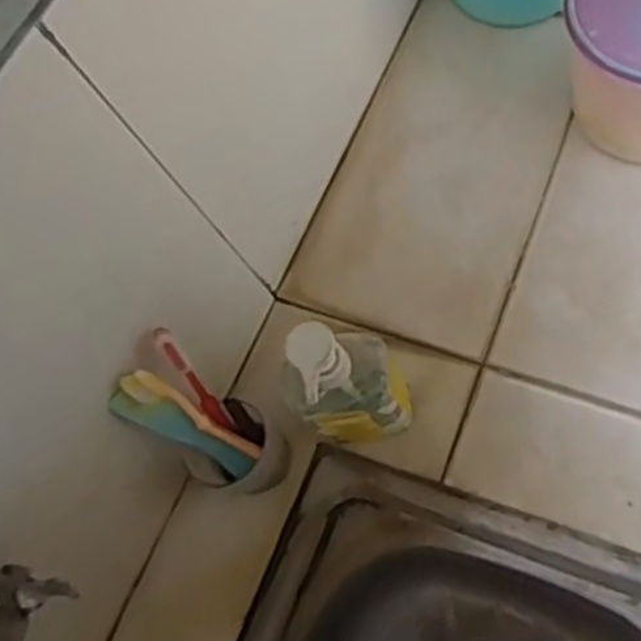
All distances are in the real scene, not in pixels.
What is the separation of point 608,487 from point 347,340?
249mm

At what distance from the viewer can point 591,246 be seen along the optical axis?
2.336ft

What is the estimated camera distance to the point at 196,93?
0.738 meters

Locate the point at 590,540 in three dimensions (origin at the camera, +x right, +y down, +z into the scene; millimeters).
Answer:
(217, 175, 633)

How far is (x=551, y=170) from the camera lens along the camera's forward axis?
2.450 feet

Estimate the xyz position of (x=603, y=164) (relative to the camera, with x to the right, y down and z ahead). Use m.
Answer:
(0.273, -0.150, 0.726)

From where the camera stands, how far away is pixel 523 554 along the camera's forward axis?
0.645m

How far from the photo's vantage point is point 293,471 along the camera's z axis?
71.6cm

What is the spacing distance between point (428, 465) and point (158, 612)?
23.1 centimetres

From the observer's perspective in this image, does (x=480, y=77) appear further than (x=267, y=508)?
Yes

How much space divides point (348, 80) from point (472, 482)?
0.428m

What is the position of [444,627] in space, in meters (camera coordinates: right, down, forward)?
(0.117, 0.270, 0.748)

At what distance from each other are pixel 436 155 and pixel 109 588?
1.493 ft

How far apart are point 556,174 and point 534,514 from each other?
0.315 metres

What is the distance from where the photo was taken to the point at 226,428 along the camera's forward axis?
65.1 centimetres

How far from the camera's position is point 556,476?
2.175 ft

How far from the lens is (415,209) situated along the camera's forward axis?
2.516 ft

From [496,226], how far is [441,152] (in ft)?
0.320

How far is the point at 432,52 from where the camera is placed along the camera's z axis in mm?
822
